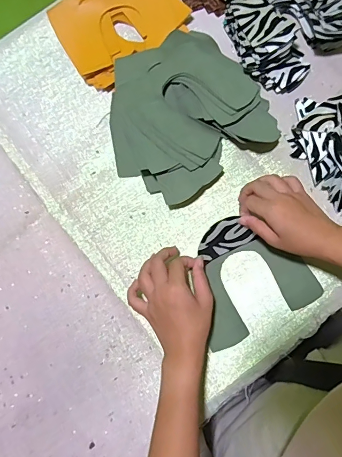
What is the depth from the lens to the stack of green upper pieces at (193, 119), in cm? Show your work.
Opposite edges: (118, 174), (256, 82)
Actual size across the line of sight ~ 22.9 cm
Size in the image = sqrt((256 - 118)**2 + (174 - 82)**2) = 166 px
Focal length ~ 380 px
Depth = focal length * actual size / size in the image = 380 * 22.9 / 166 = 52.4 cm
